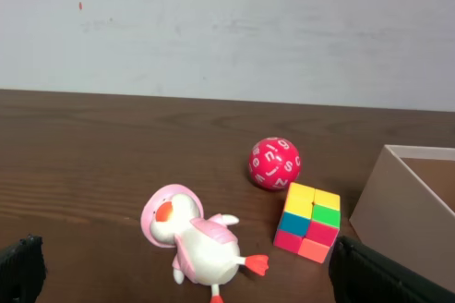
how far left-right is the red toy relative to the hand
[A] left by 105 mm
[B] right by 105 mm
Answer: B
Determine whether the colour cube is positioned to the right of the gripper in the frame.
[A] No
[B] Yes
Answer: B
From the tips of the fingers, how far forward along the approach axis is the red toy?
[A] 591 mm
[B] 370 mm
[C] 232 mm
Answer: C
